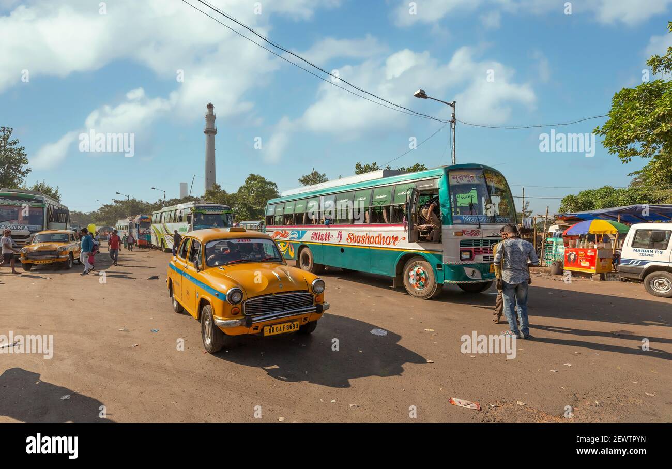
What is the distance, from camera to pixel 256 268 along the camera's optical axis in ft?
19.0

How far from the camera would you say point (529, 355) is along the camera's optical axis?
5.27 metres

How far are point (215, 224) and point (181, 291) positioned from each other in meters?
16.6

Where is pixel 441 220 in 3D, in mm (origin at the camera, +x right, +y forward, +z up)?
(2660, 8742, 353)

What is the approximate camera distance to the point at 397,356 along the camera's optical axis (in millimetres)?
5180

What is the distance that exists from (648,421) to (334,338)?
406 centimetres

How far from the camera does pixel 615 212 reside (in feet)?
57.0

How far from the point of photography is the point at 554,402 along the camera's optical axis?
3.86 m

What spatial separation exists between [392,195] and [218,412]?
25.5 feet

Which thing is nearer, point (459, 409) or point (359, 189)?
point (459, 409)

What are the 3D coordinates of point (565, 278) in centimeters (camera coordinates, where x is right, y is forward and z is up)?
(940, 1414, -180)

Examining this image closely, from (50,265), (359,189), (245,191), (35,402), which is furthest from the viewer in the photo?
(245,191)

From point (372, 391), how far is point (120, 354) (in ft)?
12.7

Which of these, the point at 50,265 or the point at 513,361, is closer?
the point at 513,361

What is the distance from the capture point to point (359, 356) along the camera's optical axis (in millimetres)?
5176

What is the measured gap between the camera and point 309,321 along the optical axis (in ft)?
19.1

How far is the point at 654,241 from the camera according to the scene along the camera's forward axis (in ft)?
35.6

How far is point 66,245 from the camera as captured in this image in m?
15.0

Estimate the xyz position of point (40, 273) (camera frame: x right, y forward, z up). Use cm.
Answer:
(-1191, 1391, -156)

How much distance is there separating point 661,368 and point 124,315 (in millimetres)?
9491

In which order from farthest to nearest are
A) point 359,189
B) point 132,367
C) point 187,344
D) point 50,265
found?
point 50,265
point 359,189
point 187,344
point 132,367

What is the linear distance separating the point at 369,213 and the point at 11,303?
9652 mm

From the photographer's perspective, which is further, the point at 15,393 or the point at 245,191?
the point at 245,191
